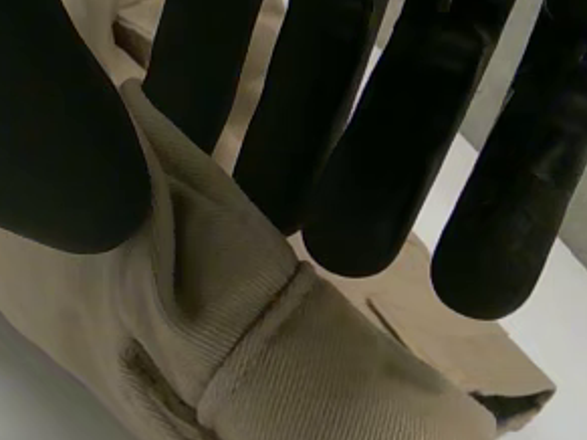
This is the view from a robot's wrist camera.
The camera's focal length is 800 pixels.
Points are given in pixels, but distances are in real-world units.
**Question:** How far does pixel 49,378 sit from pixel 575,223?
**Answer:** around 577 mm

**Question:** Depth estimate for pixel 3,406, please.
**Answer:** around 219 mm

**Question:** What's the distance from my viewpoint to pixel 557,267?
**Answer:** around 657 mm

**Question:** How far back is pixel 575,223 relative to pixel 49,378, as seen by the camera?
**Answer:** around 477 mm

**Question:** Distance of pixel 85,410 from the lens?
**Answer:** around 235 mm

